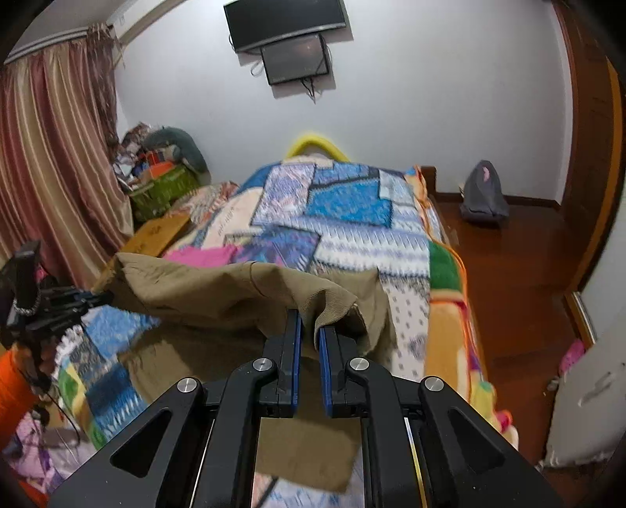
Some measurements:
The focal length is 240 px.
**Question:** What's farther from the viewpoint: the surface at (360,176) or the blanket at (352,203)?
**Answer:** the surface at (360,176)

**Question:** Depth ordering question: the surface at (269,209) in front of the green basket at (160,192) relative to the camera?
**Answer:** yes

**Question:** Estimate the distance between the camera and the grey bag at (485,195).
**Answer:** 114.3 centimetres

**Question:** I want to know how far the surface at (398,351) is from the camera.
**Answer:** 30.6 centimetres

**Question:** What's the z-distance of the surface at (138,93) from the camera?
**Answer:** 135.5 centimetres

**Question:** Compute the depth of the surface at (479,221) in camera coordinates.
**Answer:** 118.8 centimetres

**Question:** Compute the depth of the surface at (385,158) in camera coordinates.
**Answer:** 146.6 centimetres

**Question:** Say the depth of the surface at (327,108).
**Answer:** 133.0 centimetres

